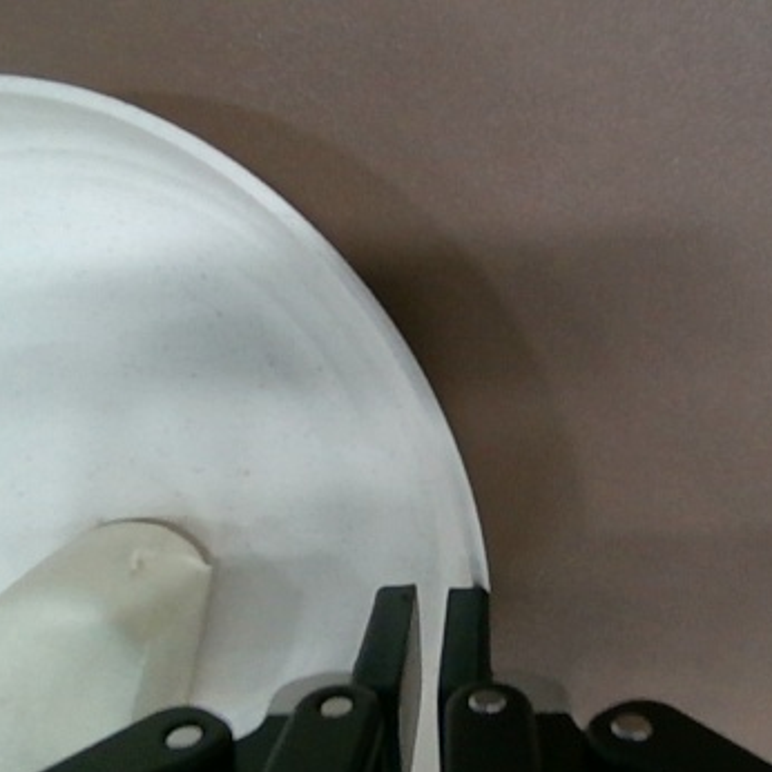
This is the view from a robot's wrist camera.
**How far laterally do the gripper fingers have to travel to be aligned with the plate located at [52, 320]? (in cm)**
left 8.3

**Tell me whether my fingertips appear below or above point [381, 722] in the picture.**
above

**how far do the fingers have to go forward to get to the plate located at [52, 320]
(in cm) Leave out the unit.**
2.9

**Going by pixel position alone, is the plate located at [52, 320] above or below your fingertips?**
above

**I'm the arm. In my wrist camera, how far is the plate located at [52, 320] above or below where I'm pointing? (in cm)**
up 5.7

